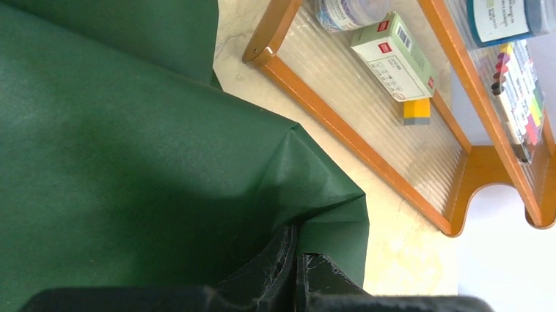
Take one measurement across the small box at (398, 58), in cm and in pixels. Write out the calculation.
Actual size ≈ 5.9 cm
Endpoints: (375, 75), (418, 46)
Apparent size = √((418 - 375)² + (75 - 46)²) = 52 px
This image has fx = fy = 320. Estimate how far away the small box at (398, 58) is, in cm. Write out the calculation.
Distance = focal length × actual size / apparent size = 320 × 5.9 / 52 = 36.3 cm
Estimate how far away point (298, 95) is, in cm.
31.4
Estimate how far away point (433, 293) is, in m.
0.61
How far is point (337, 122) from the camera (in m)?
0.36
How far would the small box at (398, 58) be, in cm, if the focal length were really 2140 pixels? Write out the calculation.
Distance = focal length × actual size / apparent size = 2140 × 5.9 / 52 = 242.8 cm
